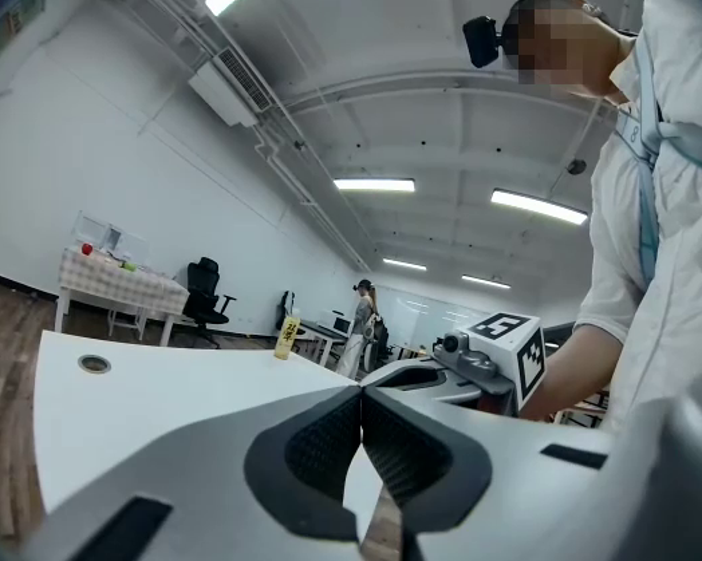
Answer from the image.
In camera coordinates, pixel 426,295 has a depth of 209 in.
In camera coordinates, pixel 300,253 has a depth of 168 in.
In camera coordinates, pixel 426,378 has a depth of 7 in.
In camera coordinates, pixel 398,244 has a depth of 220 in.
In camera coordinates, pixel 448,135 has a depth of 87 in.
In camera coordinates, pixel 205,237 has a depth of 98 in.
